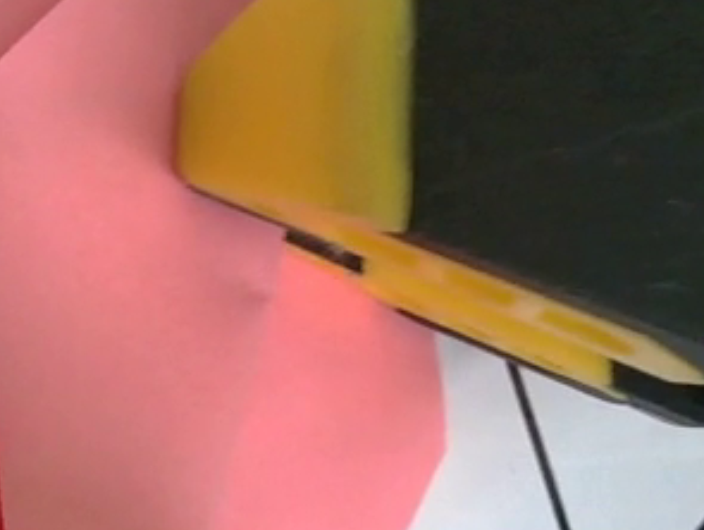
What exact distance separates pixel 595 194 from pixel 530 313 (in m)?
0.02

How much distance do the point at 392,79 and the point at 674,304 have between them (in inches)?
1.24

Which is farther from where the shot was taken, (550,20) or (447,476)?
(447,476)

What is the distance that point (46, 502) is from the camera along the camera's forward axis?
0.355 feet

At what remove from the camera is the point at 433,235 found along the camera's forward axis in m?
0.09

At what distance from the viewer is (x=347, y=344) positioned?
0.503 feet

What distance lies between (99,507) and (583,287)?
66mm

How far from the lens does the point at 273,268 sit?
14.4 cm

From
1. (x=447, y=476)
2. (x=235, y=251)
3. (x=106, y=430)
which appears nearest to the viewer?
(x=106, y=430)

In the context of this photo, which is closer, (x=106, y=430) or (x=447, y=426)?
(x=106, y=430)

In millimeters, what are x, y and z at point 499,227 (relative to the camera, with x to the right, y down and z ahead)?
(13, -3, 85)

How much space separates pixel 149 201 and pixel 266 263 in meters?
0.02

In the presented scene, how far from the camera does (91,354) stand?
0.386ft

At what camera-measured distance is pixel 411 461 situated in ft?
0.52

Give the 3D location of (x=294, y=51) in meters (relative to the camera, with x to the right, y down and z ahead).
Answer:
(-0.006, -0.022, 0.099)

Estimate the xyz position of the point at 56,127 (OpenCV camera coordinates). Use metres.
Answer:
(-0.039, -0.018, 0.120)

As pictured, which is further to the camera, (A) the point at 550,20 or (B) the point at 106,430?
(B) the point at 106,430

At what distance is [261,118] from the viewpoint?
103 mm

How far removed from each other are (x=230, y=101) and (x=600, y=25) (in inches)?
1.68

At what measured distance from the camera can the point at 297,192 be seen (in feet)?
0.32

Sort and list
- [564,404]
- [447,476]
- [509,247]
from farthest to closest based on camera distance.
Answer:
[564,404], [447,476], [509,247]

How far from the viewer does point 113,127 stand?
0.418 feet
